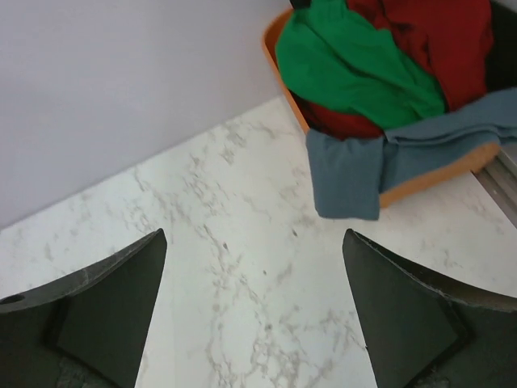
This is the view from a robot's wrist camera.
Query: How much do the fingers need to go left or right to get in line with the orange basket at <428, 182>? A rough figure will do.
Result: Right 235 mm
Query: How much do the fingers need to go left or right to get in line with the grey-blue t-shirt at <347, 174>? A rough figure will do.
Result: Right 102 mm
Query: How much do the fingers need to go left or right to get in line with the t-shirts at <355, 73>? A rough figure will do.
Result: Right 131 mm
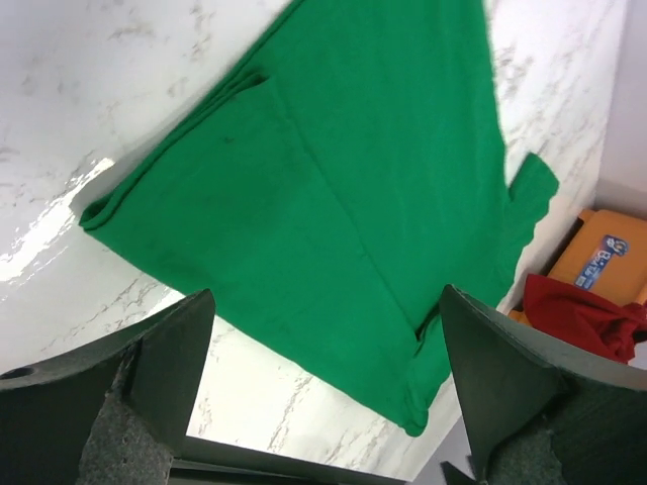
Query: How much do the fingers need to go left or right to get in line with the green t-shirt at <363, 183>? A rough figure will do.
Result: Right 29 mm
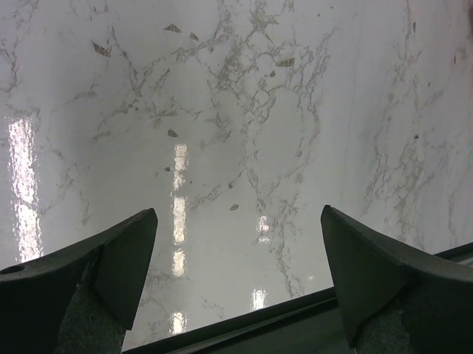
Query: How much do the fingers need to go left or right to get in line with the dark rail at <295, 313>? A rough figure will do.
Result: Right 79 mm
